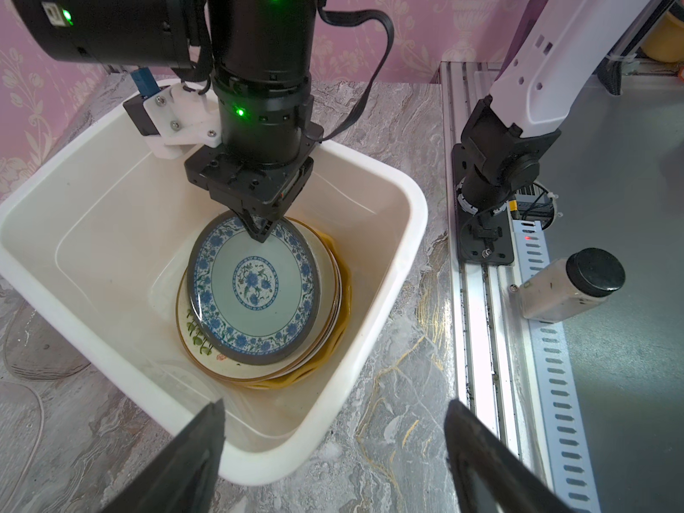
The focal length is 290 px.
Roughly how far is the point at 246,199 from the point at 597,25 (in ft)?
0.934

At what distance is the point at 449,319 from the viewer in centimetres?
36.9

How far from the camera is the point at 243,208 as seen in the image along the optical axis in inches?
7.84

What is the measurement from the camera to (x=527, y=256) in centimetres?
40.0

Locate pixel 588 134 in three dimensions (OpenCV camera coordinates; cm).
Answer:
(41.1, -19.2, 48.9)

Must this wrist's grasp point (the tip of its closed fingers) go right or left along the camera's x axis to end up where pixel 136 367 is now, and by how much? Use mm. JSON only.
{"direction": "left", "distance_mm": 132}

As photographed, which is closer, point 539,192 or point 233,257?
point 233,257

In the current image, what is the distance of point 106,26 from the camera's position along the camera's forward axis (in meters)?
0.116

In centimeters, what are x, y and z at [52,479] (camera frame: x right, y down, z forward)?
(-31.8, 22.9, 30.9)

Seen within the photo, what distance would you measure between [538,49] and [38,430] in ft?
2.106

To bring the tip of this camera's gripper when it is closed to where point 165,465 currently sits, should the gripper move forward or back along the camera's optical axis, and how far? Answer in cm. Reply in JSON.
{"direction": "back", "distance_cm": 2.9}

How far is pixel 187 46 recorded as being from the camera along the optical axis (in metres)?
0.130

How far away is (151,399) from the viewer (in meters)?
0.174

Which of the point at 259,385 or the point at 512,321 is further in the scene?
the point at 512,321

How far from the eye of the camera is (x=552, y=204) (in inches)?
16.84

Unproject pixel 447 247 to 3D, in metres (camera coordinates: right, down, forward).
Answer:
(0.148, -0.012, 0.411)

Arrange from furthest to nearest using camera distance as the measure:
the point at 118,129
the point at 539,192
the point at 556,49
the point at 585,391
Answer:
the point at 539,192 → the point at 585,391 → the point at 118,129 → the point at 556,49

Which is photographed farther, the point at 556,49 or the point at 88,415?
the point at 88,415

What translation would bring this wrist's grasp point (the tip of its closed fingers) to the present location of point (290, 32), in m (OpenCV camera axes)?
(-0.023, -0.154, 0.046)

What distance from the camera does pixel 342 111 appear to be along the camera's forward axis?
0.533 m

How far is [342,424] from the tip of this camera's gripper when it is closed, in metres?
0.261

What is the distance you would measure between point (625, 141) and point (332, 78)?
0.544m

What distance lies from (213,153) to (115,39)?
0.082m

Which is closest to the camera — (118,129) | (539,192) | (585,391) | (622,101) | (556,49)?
(556,49)

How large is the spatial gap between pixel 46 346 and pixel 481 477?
0.522 m

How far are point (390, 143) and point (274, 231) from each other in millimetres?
281

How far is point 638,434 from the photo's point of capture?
0.313 m
